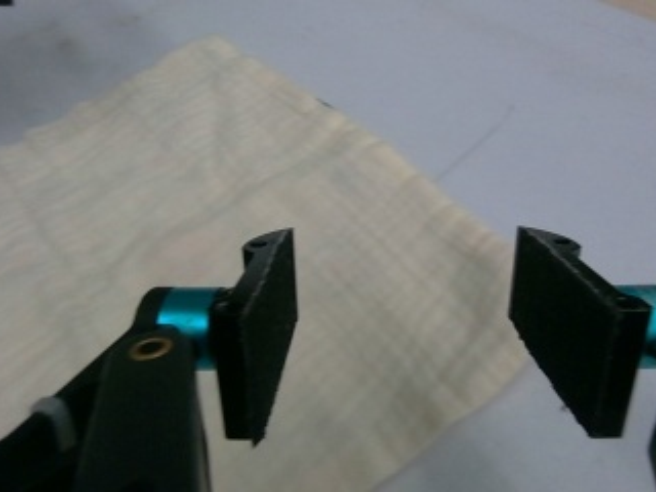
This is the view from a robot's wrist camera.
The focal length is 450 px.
Comparing the spot at pixel [101, 167] with the spot at pixel [525, 462], the nearer to the camera is the spot at pixel [525, 462].
Straight-line distance, the spot at pixel [566, 165] to the spot at pixel [191, 378]: 20.1 cm.
The spot at pixel [380, 111] appears at a camera distance of 24.4 cm.
The depth of the spot at pixel [214, 445] is 16.6 cm.
The camera sees the spot at pixel [124, 206] at a depth of 24.0 cm.
Weighing the spot at pixel [191, 378] against the spot at pixel [566, 165] for camera distance, the nearer is the spot at pixel [191, 378].
